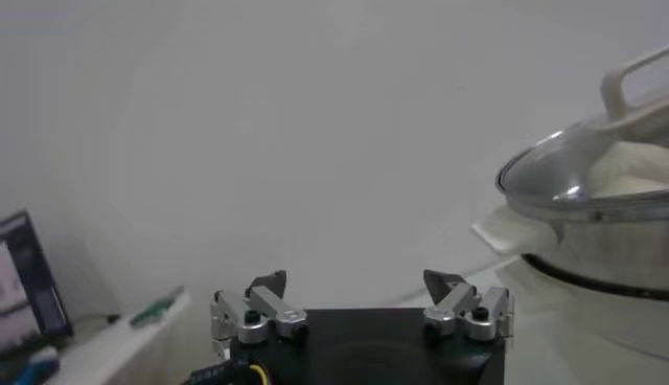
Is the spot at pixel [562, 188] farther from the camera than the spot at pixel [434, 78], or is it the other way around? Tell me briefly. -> The spot at pixel [434, 78] is deeper.
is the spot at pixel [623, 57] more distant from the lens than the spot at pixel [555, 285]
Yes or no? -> Yes.
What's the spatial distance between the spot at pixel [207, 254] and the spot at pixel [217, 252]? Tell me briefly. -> They're about 0.9 inches apart.
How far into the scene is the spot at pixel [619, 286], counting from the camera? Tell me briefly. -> Roughly 9.3 inches from the viewpoint.
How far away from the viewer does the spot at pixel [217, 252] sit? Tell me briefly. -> Somewhere near 26.6 inches.
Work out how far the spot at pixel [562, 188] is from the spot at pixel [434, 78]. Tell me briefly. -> Best guess: 11.3 inches.
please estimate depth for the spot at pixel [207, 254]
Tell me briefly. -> 26.7 inches.
